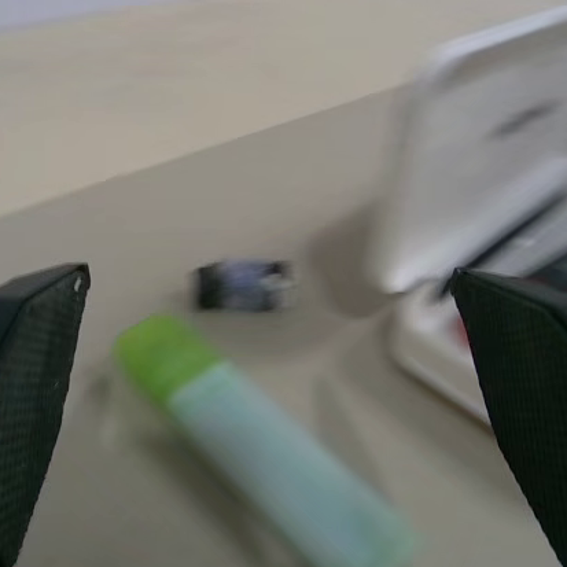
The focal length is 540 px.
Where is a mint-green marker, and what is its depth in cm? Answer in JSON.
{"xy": [337, 521], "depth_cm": 13.5}
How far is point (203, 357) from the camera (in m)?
0.174
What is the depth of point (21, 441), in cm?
7.0
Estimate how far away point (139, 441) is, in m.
0.155
